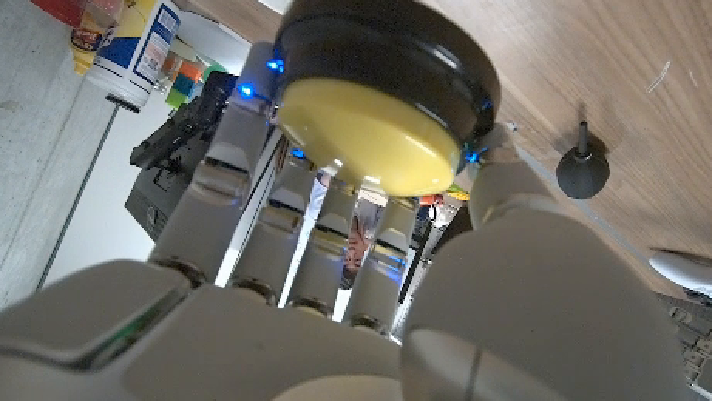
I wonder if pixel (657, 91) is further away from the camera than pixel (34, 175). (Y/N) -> N.
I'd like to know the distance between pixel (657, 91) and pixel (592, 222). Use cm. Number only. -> 40.7
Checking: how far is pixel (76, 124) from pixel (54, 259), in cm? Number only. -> 94.7
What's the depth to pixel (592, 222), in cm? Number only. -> 61.0
